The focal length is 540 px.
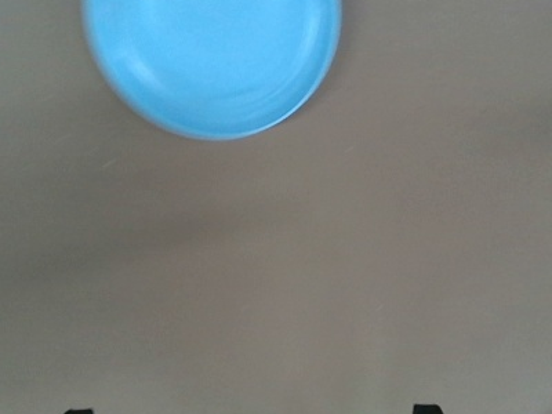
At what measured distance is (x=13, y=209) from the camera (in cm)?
51.3

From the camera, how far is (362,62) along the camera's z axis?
0.463 metres

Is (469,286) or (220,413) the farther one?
(220,413)

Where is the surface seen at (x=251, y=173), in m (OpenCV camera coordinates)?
(-0.022, -0.031, 0.502)

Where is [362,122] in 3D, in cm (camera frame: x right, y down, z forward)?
(7.8, -7.7, 48.4)

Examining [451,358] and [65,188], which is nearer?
[65,188]

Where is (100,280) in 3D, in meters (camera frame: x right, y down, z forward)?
(-0.179, 0.075, 0.547)

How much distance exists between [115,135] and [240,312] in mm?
221

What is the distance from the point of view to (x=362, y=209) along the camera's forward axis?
519 millimetres

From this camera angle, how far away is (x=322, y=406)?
62.3cm

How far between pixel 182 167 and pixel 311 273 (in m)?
0.168

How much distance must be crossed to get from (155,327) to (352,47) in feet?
1.141

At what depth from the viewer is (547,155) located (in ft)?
1.639

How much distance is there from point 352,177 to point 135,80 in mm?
212

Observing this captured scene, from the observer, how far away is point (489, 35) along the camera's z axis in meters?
0.454

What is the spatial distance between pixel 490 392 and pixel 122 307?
0.434m

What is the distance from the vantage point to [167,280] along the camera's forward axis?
0.548 m

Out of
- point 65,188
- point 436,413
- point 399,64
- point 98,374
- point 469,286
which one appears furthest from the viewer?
point 98,374

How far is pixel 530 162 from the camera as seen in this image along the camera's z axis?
0.502 metres

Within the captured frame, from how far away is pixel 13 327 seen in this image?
56.9cm

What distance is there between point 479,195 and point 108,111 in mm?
356

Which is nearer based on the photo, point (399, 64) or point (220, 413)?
point (399, 64)

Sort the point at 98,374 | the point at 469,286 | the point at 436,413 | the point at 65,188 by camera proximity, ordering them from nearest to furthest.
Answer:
the point at 436,413
the point at 65,188
the point at 469,286
the point at 98,374
